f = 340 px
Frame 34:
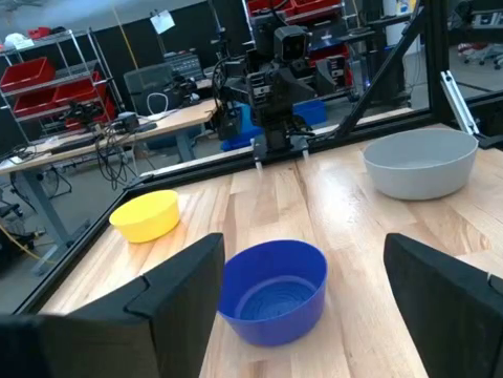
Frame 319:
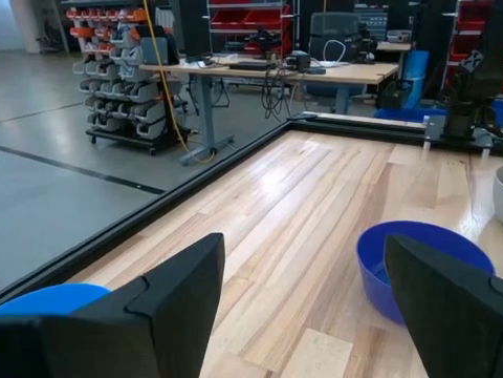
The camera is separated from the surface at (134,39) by 266 cm.
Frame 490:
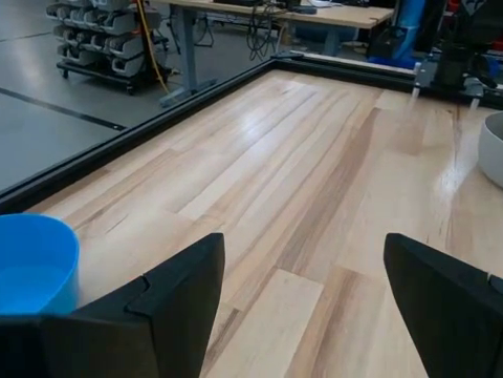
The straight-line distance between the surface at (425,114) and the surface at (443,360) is 59 cm.
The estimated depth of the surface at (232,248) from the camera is 30 cm.
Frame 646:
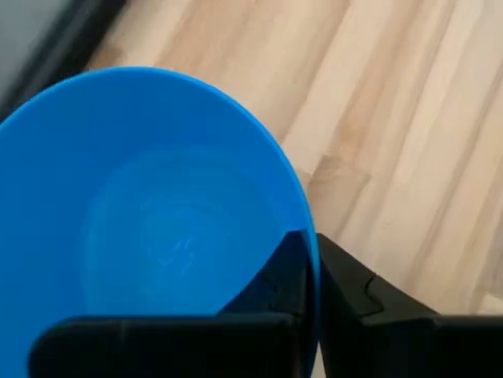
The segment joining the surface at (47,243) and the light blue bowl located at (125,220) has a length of 3 cm.
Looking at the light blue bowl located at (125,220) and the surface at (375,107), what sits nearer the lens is the light blue bowl located at (125,220).
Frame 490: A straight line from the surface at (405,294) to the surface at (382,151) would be 40 cm long.
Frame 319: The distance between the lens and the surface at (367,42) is 268 cm.
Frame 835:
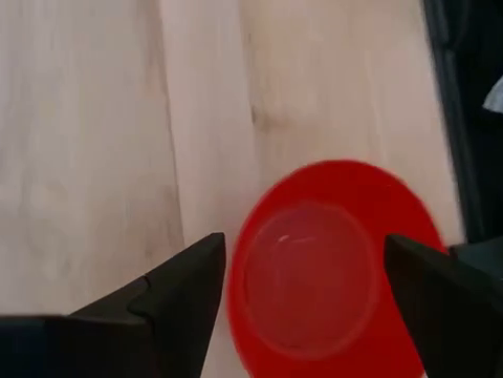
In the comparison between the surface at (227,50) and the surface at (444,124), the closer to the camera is the surface at (227,50).
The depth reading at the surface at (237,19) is 21 cm.
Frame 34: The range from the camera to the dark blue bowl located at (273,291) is 37 cm.
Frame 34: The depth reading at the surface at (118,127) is 242 cm.
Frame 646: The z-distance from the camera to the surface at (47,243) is 14 cm.
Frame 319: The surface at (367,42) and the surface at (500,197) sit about 264 cm from each other.
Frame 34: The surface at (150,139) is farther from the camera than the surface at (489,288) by 217 cm.
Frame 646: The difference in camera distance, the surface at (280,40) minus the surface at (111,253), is 6 cm.
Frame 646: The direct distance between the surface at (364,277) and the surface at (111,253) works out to 11 cm.
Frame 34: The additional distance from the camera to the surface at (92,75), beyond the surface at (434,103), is 335 cm.
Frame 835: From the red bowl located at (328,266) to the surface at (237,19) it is 16 cm.
